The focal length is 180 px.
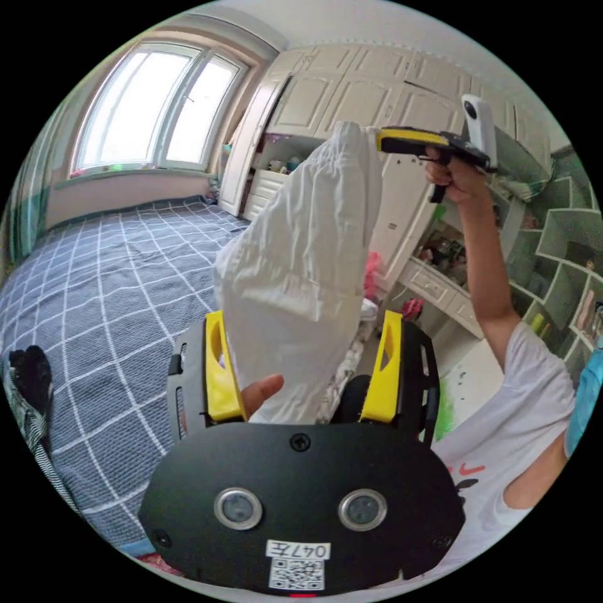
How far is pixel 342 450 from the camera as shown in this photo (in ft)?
0.142

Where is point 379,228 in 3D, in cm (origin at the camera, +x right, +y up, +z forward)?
(45.8, 46.6, 95.9)

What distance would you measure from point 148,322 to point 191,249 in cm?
58.1

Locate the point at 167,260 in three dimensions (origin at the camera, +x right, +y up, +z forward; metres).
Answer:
(-0.672, 0.222, 0.705)

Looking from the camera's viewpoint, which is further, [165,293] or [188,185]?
[188,185]

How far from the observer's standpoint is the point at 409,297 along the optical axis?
1.092 m

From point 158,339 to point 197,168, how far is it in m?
1.931

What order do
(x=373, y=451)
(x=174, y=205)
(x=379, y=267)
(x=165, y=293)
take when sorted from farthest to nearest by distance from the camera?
(x=174, y=205)
(x=379, y=267)
(x=165, y=293)
(x=373, y=451)

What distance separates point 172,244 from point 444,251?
6.443 ft

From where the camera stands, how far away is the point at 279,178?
44.70 inches

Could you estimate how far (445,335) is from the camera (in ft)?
4.382

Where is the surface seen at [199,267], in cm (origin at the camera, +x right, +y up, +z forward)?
(-49.9, 18.2, 75.4)

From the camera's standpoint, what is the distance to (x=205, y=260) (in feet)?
2.687

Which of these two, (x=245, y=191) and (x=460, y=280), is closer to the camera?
(x=460, y=280)

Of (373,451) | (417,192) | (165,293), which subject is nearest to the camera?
(373,451)

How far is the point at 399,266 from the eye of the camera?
1001 mm

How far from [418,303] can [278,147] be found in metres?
1.745

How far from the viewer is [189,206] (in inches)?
54.02

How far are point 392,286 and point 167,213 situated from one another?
6.252 ft

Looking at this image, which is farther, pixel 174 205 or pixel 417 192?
pixel 174 205

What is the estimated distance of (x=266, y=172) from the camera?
117.6 cm

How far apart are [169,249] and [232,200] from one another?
902mm

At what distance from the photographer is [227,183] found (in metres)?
1.376
